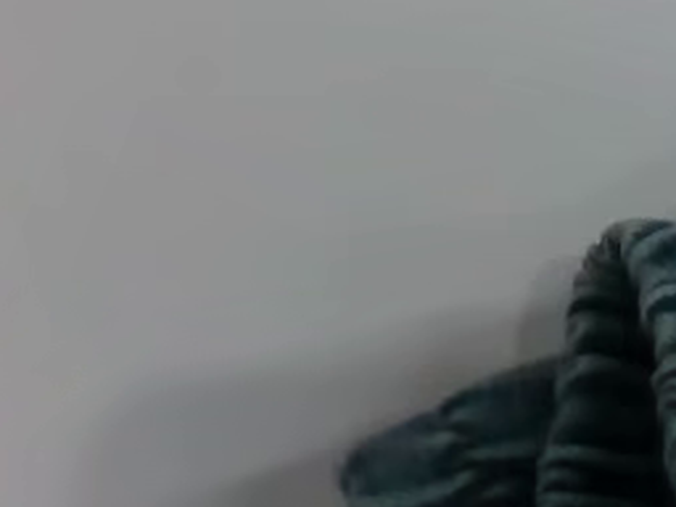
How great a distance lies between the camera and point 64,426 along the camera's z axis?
25.6cm

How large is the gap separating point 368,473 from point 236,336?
0.124ft

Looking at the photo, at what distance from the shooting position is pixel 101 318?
0.873 feet

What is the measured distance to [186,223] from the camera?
276 millimetres

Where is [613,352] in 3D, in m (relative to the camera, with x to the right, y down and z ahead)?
(0.040, 0.014, 0.234)

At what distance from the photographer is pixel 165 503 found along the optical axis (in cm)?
24.8

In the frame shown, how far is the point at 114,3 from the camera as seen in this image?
301 mm

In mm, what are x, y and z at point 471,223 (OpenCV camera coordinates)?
(23, -5, 275)

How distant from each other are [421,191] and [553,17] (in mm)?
46

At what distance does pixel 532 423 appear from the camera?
0.239 m

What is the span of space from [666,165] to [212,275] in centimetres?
8.1

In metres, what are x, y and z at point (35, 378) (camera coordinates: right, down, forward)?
(-0.049, 0.020, 0.260)

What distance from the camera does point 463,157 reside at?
28.2cm

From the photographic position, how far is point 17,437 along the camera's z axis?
0.837ft

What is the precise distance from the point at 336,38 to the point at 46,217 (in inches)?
2.50

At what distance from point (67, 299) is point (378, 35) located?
77 mm

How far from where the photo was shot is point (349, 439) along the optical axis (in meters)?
0.254

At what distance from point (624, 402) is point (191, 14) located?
11.8cm
